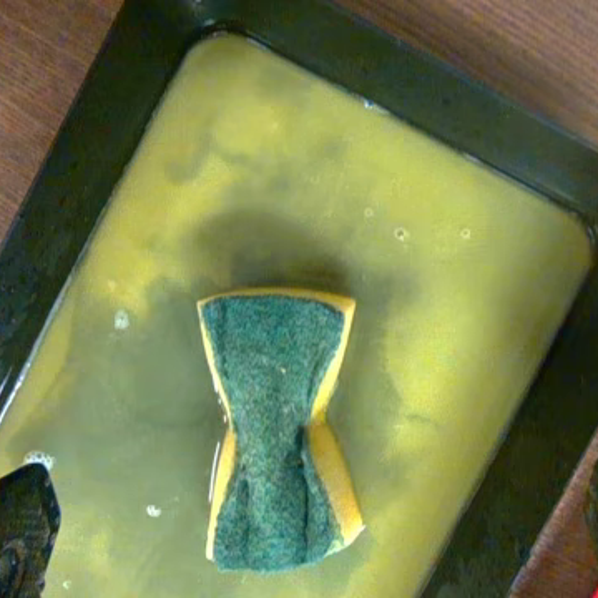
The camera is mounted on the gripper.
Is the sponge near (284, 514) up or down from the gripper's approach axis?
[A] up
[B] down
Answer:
B
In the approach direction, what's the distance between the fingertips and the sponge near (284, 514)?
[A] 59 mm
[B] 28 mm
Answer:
A
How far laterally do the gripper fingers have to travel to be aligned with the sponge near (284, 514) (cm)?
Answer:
left by 1.3 cm
